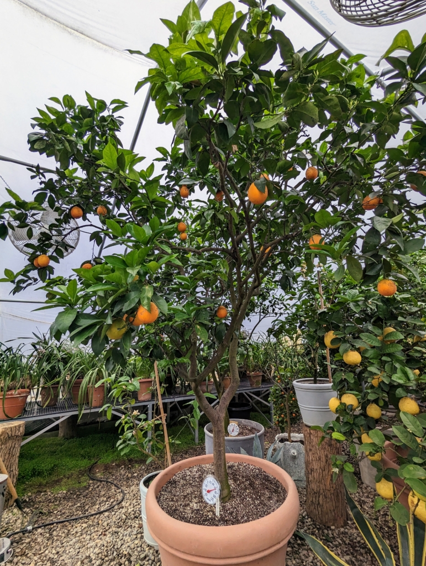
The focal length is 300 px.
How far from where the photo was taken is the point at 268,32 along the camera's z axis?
0.65 meters

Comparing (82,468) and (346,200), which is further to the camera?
(82,468)

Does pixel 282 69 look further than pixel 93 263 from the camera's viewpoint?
No

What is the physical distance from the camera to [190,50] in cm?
63

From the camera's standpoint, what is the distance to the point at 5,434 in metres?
1.87

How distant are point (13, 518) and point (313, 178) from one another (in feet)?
7.72

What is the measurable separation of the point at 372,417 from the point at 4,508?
2.11 meters

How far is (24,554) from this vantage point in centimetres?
144

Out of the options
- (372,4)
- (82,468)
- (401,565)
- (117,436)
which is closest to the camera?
(401,565)

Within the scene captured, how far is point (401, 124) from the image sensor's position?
266 centimetres

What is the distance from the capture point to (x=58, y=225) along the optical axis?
128 cm

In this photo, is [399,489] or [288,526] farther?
[399,489]

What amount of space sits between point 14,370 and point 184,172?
6.72 feet

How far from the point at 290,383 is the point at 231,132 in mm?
2180

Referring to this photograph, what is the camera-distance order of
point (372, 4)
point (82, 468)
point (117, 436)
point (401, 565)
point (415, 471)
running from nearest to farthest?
point (415, 471) < point (401, 565) < point (372, 4) < point (82, 468) < point (117, 436)

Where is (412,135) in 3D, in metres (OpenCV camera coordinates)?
(0.67, -0.49, 1.01)

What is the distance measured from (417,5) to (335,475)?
6.18ft

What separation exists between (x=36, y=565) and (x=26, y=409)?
133 centimetres

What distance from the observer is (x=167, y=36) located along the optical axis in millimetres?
1949

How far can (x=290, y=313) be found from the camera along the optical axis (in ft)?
7.32

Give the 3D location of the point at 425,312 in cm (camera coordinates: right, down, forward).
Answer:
(84, 11, 119)

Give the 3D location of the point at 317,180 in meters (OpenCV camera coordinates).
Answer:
(0.38, -0.37, 1.08)

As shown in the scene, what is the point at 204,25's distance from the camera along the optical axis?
603mm
